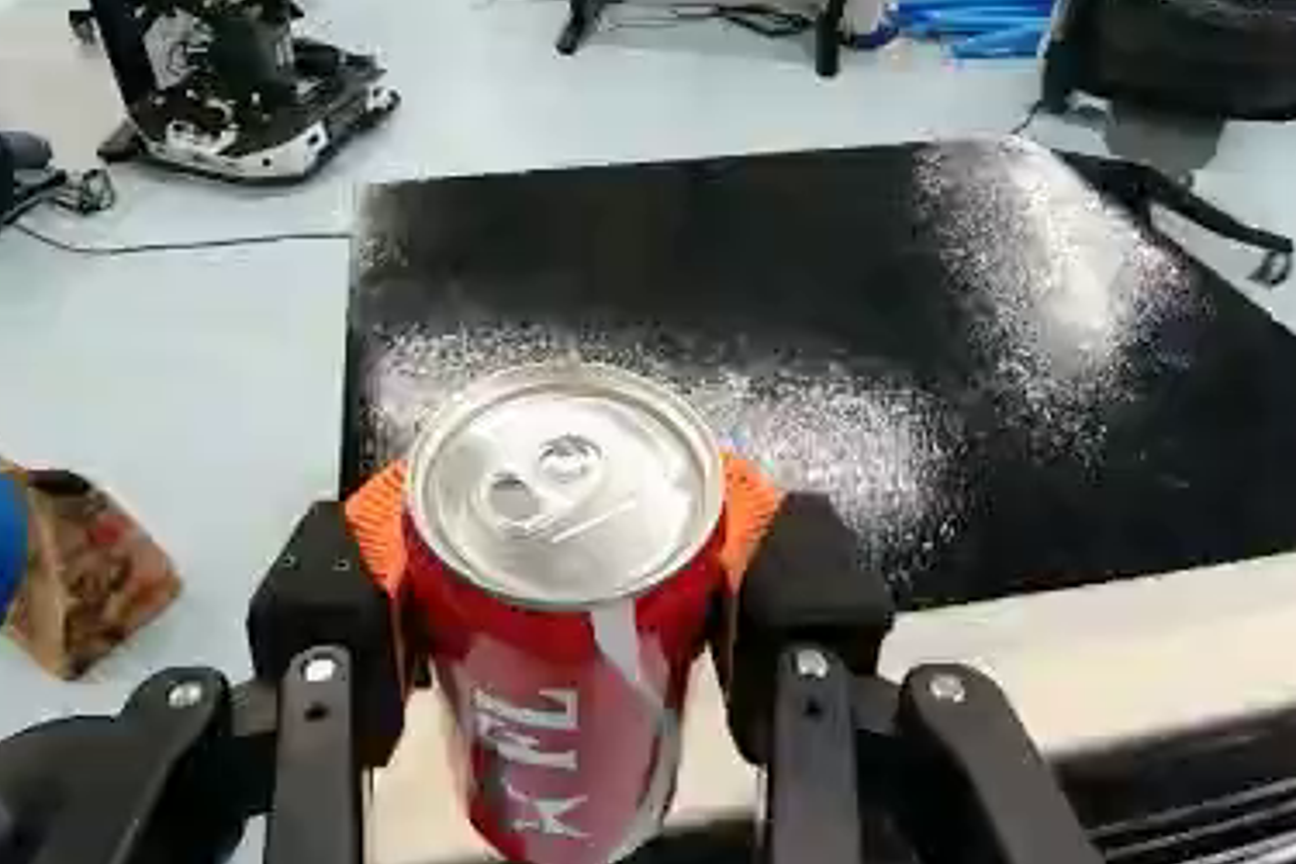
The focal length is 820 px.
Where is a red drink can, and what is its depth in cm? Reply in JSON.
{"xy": [568, 482], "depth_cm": 14.3}
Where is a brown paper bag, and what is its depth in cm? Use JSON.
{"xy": [98, 578], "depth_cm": 102.8}
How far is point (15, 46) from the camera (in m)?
2.82
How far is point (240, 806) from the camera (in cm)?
11.6
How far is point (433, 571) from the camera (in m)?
0.13
